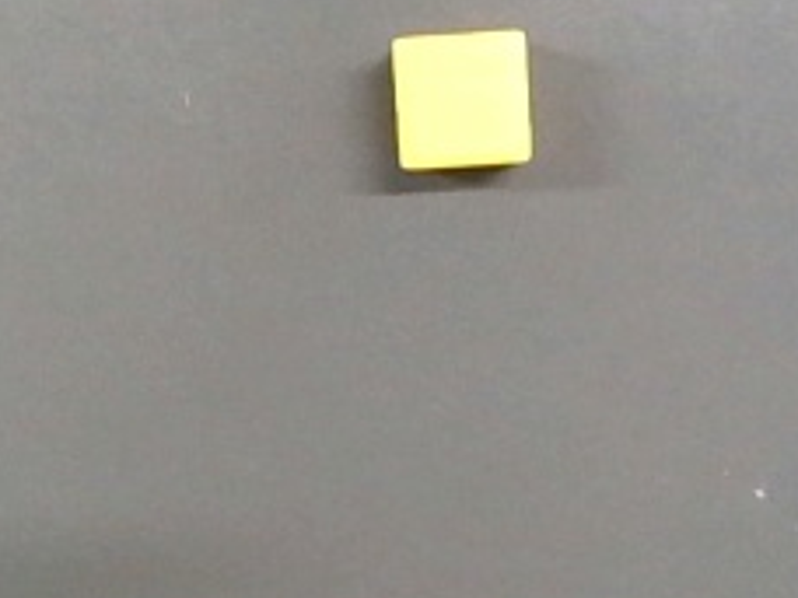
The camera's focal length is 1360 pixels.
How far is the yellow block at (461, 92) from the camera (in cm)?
51.5
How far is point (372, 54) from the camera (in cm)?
55.9
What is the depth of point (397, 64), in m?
0.512
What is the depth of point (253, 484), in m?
0.591
